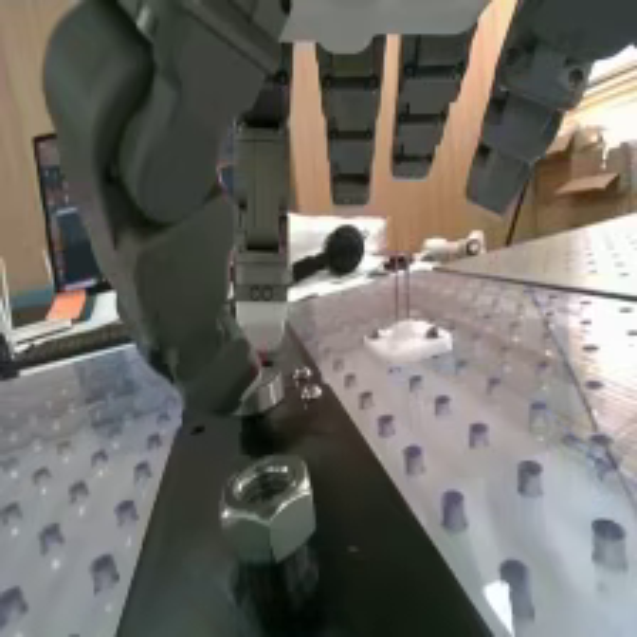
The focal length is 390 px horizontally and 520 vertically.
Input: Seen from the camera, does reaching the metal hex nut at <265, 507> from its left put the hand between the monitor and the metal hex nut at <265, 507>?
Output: yes
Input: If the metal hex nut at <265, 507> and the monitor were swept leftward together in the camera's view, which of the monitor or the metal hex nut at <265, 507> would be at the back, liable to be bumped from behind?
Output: the metal hex nut
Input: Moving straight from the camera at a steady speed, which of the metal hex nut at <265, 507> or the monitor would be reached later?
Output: the monitor
